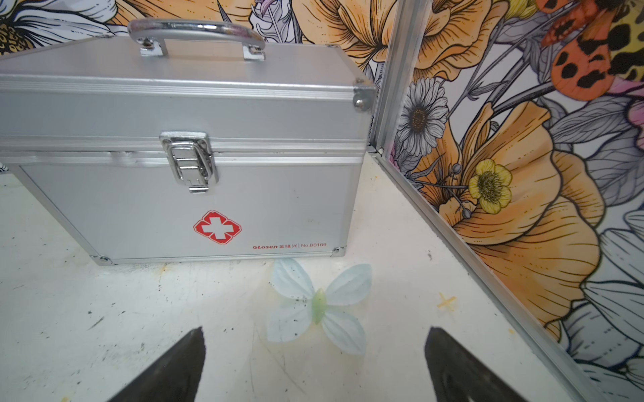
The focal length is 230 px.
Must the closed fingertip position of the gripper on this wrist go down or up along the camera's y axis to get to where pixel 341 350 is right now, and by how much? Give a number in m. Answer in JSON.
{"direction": "down", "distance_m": 0.055}

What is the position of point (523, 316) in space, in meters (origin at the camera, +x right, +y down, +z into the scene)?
(0.240, 0.110, 0.259)

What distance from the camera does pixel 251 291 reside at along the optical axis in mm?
218

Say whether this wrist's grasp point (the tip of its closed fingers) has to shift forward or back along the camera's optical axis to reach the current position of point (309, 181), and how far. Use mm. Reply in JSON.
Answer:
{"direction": "forward", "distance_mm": 88}

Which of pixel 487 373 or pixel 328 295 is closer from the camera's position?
pixel 487 373

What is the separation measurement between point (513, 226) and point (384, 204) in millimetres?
150

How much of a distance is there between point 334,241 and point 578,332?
256 mm

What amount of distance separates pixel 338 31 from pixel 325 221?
319mm

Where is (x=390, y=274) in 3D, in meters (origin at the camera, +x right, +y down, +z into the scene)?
(0.079, 0.060, 0.238)

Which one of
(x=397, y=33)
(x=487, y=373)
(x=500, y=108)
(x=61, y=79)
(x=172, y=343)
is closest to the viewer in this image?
(x=487, y=373)

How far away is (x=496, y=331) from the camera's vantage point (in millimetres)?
201

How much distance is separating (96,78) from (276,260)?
18.5cm

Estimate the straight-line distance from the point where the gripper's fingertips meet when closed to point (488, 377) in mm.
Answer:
59

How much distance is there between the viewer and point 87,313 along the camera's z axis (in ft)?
0.646

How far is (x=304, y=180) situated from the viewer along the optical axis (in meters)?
0.181

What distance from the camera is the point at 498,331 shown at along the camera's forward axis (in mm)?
201

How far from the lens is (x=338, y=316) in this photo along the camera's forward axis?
204mm

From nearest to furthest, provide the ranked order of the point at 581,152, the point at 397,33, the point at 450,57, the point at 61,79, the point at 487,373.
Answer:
the point at 487,373 → the point at 61,79 → the point at 581,152 → the point at 450,57 → the point at 397,33

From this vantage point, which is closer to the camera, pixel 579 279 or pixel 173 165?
pixel 173 165

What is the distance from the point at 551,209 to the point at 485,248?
90 millimetres

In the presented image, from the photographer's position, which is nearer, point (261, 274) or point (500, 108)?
point (261, 274)

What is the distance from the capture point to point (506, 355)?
0.615 ft

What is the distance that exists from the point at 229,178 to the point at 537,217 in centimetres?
31.7

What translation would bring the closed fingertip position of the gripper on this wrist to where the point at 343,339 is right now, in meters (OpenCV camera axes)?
(0.025, 0.049, 0.096)

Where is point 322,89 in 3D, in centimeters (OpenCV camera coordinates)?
(0.4, -7.3, 14.2)

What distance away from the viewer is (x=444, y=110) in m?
0.346

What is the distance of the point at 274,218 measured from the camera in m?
0.205
